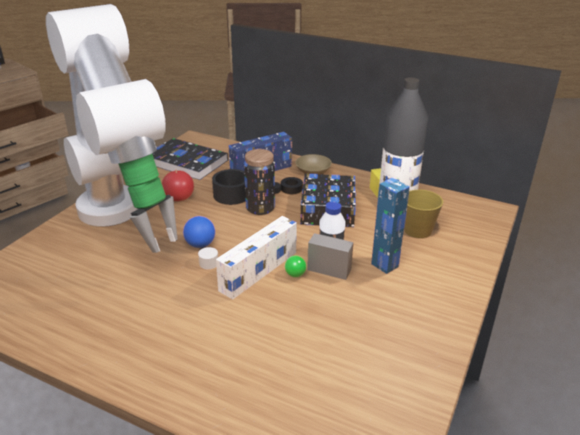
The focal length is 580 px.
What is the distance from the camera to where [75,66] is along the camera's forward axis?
1022 millimetres

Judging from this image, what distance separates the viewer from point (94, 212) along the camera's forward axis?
127.7 cm

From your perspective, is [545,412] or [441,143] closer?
[441,143]

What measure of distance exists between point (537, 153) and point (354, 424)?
3.413 feet

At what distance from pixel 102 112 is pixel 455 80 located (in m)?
1.017

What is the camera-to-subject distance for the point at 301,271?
3.688 feet

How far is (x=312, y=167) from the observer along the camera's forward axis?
5.013 feet

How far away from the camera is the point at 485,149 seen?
64.39 inches

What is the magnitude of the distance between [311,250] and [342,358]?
244mm

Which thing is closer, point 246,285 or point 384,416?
point 384,416

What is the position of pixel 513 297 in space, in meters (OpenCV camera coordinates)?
(0.943, 0.338, 2.443)

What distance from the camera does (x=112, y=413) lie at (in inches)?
35.36

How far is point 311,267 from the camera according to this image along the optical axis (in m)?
1.156

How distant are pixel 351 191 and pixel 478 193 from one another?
22.39 inches

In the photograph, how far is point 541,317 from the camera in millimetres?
2343

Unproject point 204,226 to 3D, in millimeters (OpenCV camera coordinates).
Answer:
(-175, 19, 1189)

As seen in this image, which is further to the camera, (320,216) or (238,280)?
(320,216)
